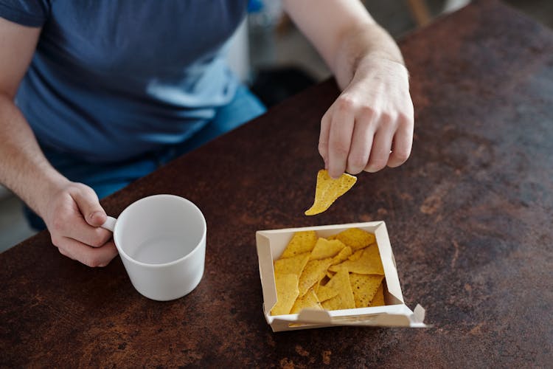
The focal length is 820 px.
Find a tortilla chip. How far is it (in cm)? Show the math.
Pixel: (363, 263)
Edges: (329, 269), (380, 260)
Apparent size = sqrt((380 - 329)^2 + (269 - 260)^2) = 52 px
True size: about 5.6 cm
Distance = focal length * true size / apparent size = 820 * 5.6 / 52 = 88.3 cm
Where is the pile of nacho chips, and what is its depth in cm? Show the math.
Pixel: (328, 272)
Edges: (275, 281), (381, 263)
Apparent size = sqrt((381 - 275)^2 + (281 - 263)^2) = 108 px
True size: about 11.4 cm
Distance = focal length * true size / apparent size = 820 * 11.4 / 108 = 86.6 cm
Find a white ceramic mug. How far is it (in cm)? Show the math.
Pixel: (161, 245)
Edges: (146, 197), (178, 297)
Apparent size = sqrt((178 - 146)^2 + (297 - 197)^2) = 105 px
True size: about 11.3 cm
Distance = focal length * true size / apparent size = 820 * 11.3 / 105 = 88.2 cm
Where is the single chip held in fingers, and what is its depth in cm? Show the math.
Pixel: (329, 190)
Edges: (305, 214), (346, 173)
Apparent size = sqrt((346 - 305)^2 + (214 - 173)^2) = 58 px
True size: about 6.3 cm
Distance = focal length * true size / apparent size = 820 * 6.3 / 58 = 89.1 cm
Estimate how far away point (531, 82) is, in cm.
113.8
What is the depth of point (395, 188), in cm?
99.2
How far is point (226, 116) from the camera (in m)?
1.269
